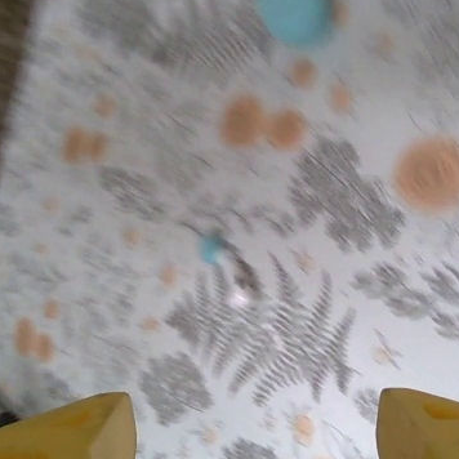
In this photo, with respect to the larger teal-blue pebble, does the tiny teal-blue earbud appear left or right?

left

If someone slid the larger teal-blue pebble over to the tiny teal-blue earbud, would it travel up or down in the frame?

down

